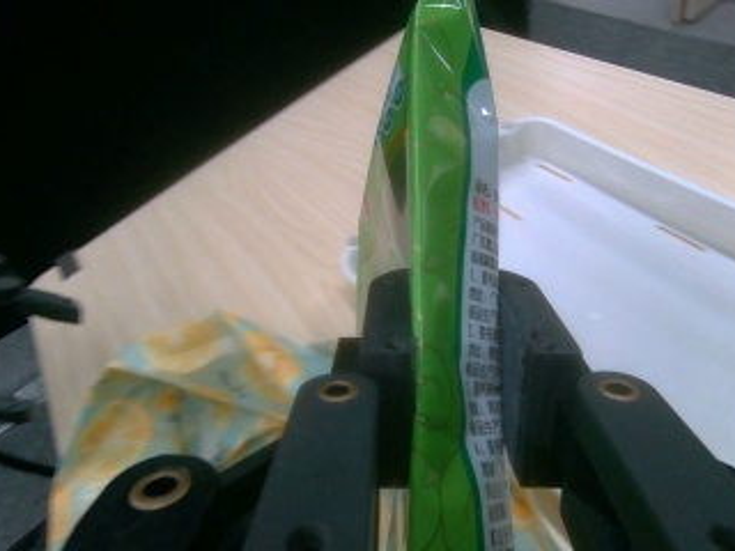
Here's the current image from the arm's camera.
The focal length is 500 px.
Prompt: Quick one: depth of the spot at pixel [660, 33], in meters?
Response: About 1.273 m.

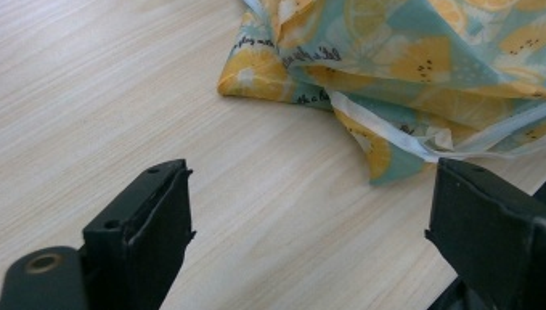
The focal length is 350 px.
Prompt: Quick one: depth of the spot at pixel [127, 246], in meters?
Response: About 0.067 m.

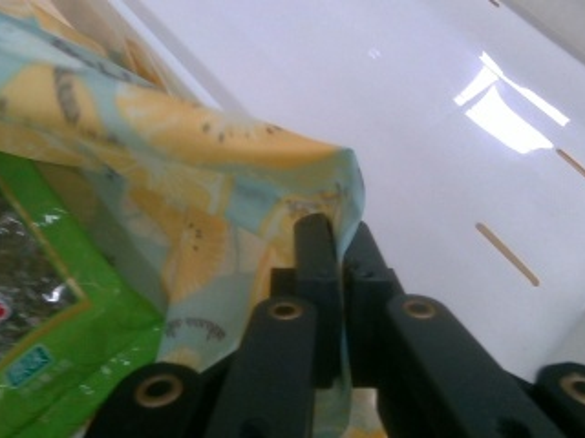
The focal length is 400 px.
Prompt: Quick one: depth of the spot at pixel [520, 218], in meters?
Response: About 0.186 m.

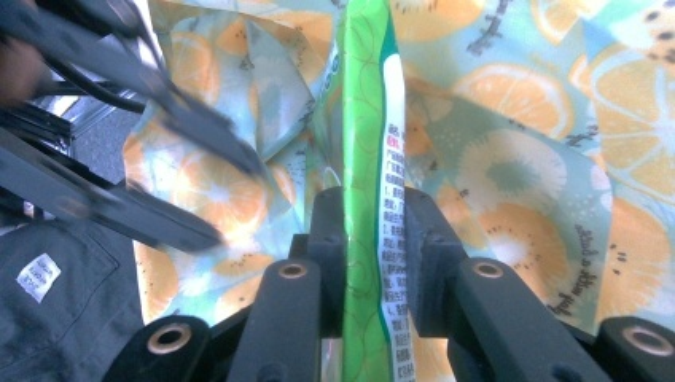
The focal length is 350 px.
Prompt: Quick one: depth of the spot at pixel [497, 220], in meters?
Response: About 0.157 m.

